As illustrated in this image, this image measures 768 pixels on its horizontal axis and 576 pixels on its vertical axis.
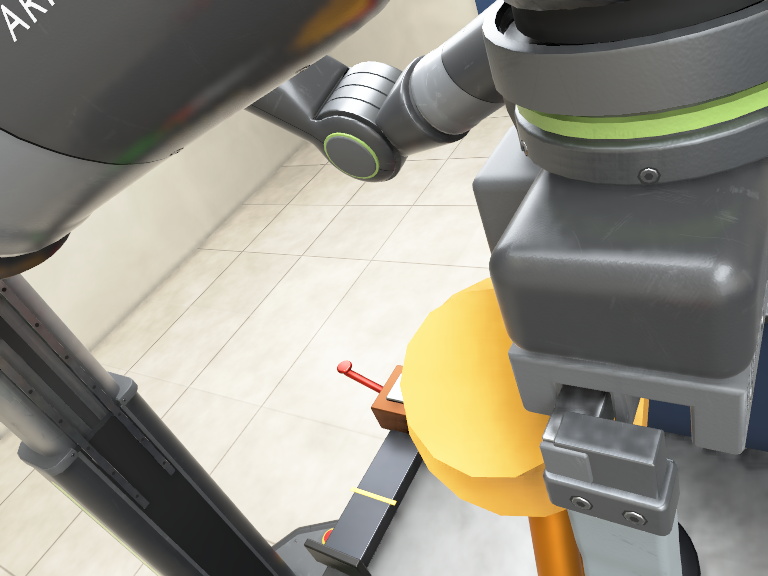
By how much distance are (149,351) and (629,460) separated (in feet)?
9.118

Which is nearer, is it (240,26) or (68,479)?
(240,26)

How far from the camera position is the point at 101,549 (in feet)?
6.267

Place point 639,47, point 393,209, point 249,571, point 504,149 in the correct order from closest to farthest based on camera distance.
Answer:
1. point 639,47
2. point 504,149
3. point 249,571
4. point 393,209

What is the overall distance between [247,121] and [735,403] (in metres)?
3.618

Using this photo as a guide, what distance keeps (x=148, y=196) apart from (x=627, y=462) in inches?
125.03

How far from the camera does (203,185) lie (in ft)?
10.773

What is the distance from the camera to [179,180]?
10.362ft

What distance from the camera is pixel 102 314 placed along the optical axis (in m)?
2.872

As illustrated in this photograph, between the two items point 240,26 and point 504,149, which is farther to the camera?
point 504,149

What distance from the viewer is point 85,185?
153 millimetres

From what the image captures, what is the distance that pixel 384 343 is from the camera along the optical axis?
219.6 centimetres

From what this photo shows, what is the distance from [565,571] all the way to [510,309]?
0.190 meters

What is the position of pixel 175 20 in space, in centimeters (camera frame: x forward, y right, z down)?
(11.3, -3.8, -4.9)

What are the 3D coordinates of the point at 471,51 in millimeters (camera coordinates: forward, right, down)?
(454, 64, -174)

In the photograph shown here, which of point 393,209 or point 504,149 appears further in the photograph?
point 393,209

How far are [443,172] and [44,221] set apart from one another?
9.567ft

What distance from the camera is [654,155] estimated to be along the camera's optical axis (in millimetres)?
115

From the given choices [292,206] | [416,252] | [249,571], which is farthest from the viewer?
[292,206]

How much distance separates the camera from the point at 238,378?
232.5 centimetres

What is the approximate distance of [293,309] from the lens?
2.548 m

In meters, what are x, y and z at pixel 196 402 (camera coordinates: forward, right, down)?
(2.300, -0.699, 0.427)

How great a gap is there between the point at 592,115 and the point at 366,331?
7.150 feet
